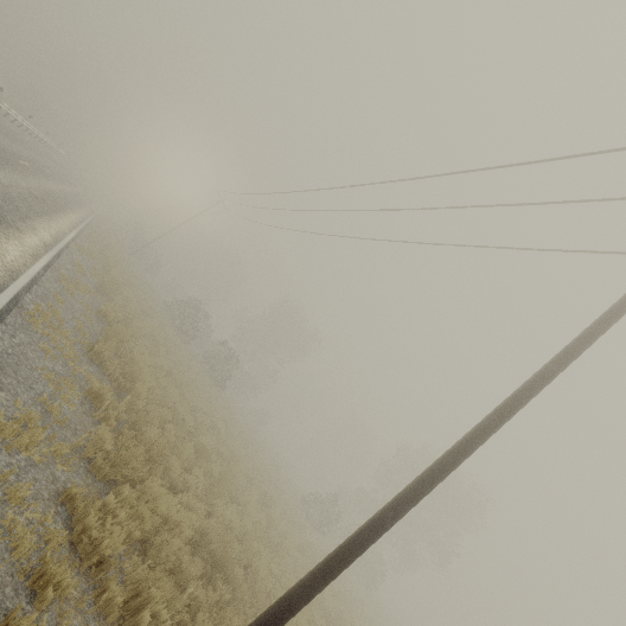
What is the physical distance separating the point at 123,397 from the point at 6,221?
5.38m

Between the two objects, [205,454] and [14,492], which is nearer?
[14,492]

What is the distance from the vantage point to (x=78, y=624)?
3658 mm

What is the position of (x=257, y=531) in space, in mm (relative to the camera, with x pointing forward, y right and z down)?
(11120, -1684, 6468)

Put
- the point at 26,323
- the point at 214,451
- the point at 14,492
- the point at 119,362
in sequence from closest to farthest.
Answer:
the point at 14,492 < the point at 26,323 < the point at 119,362 < the point at 214,451

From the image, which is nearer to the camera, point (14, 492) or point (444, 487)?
point (14, 492)

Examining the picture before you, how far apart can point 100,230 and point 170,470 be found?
97.3 feet

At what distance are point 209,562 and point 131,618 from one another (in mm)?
3290

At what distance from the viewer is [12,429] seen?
4404 millimetres

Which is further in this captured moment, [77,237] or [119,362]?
[77,237]

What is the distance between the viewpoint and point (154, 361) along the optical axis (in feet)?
49.9

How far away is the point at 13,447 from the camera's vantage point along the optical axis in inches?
169

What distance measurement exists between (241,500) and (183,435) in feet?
10.6

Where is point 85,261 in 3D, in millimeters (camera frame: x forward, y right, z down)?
(16587, -10389, -2338)

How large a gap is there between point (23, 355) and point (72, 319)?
3.89 m

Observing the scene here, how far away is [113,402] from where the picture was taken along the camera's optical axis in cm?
753

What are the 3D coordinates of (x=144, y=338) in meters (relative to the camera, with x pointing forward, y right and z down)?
(15.67, -7.25, 1.09)

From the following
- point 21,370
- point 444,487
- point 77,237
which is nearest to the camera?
point 21,370

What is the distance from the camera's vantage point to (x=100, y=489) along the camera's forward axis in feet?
18.4
